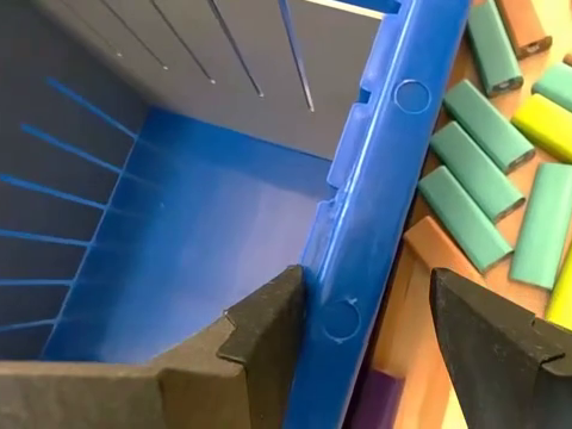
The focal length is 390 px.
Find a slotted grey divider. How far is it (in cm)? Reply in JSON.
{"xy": [230, 105], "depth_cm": 24.7}
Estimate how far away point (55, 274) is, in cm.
25.9
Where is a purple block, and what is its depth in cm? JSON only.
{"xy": [380, 391], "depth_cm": 24.5}
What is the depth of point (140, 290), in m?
0.271
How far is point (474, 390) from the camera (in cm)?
8.0
